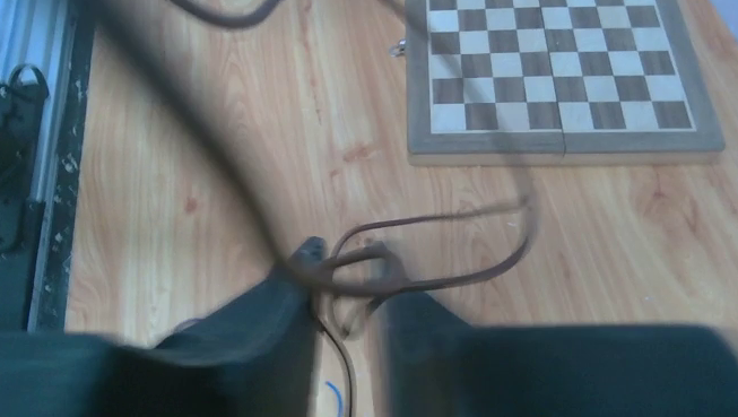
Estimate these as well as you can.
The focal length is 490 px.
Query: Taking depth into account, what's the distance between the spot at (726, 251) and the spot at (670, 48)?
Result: Roughly 20.8 centimetres
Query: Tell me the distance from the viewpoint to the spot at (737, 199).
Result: Roughly 43.8 centimetres
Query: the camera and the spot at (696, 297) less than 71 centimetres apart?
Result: Yes
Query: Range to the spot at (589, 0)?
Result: Roughly 51.1 centimetres
